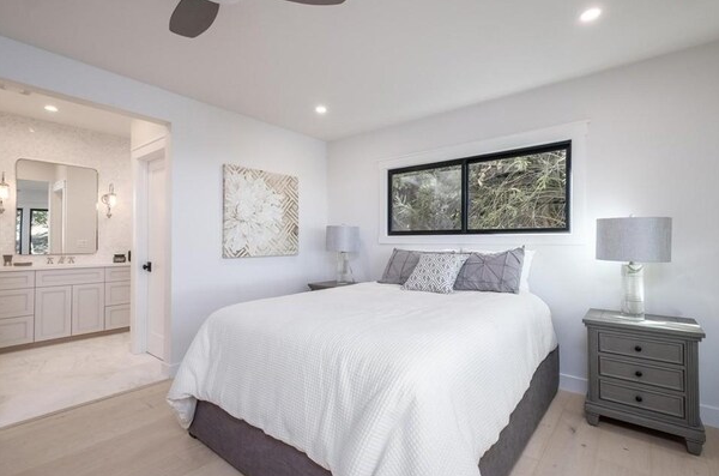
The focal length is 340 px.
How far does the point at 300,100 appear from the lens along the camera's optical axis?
10.6ft

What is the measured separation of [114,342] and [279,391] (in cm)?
368

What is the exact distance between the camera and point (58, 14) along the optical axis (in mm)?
2043

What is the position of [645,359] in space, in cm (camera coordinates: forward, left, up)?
(209, -174, -74)

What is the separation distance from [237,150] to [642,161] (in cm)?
350

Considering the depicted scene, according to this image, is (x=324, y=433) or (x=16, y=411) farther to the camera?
(x=16, y=411)

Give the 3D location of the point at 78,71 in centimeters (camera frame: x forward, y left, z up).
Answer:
(256, 207, 123)

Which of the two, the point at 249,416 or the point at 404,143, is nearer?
the point at 249,416

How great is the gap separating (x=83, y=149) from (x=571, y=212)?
5571 millimetres

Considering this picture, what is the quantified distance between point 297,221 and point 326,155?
1039 mm

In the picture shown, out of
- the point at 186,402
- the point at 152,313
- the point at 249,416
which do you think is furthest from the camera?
the point at 152,313

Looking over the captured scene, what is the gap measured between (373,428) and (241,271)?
109 inches

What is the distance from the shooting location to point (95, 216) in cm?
453

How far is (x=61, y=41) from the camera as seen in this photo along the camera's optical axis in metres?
2.31

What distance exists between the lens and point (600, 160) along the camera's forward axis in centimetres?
267

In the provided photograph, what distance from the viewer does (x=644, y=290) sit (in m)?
2.46

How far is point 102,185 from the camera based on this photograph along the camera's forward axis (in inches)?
181

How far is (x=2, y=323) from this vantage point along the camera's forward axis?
11.9 ft

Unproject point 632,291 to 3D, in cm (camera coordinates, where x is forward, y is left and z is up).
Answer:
(229, -181, -36)

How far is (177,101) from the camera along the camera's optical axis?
312cm

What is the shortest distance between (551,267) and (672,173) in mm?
1020

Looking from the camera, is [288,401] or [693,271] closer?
[288,401]

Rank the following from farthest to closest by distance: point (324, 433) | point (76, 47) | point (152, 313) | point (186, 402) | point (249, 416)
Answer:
point (152, 313), point (76, 47), point (186, 402), point (249, 416), point (324, 433)
